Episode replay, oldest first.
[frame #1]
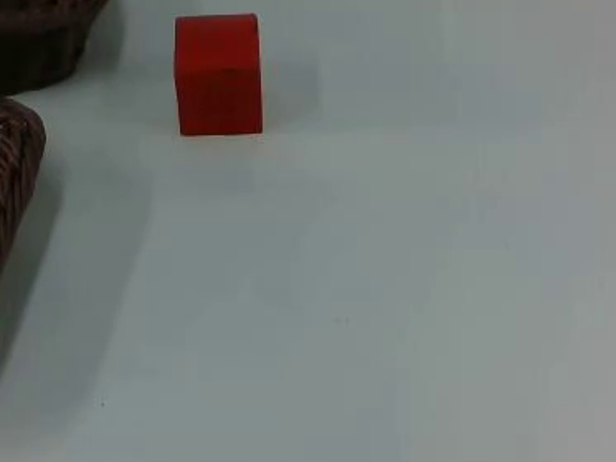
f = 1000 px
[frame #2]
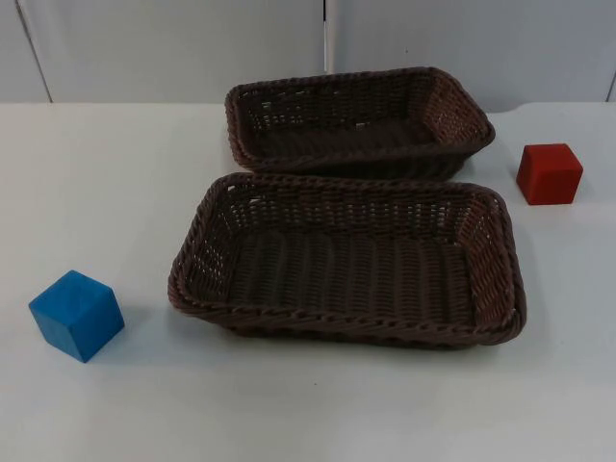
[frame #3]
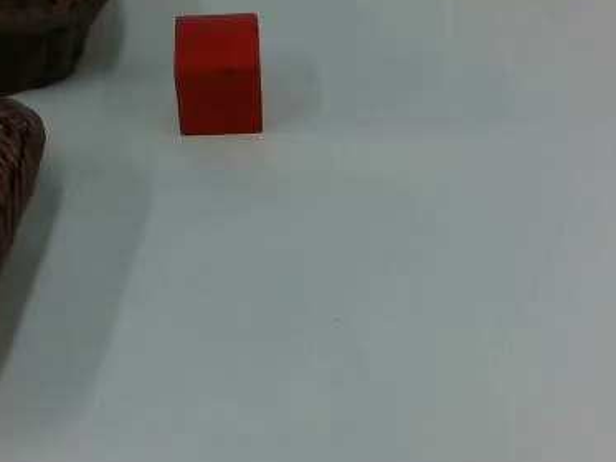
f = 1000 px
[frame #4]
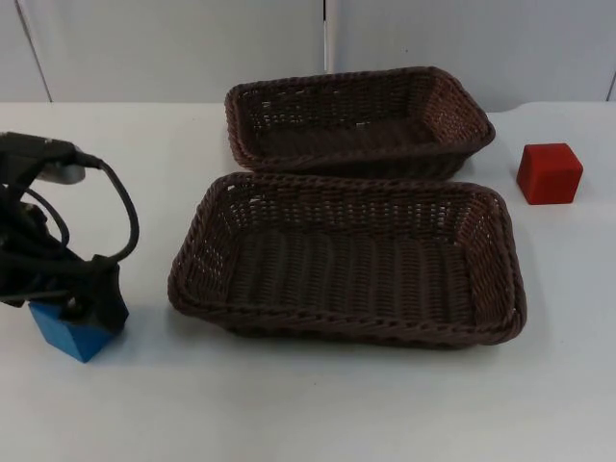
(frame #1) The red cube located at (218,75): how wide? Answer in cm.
4.8 cm
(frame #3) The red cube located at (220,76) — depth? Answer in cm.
55.8 cm
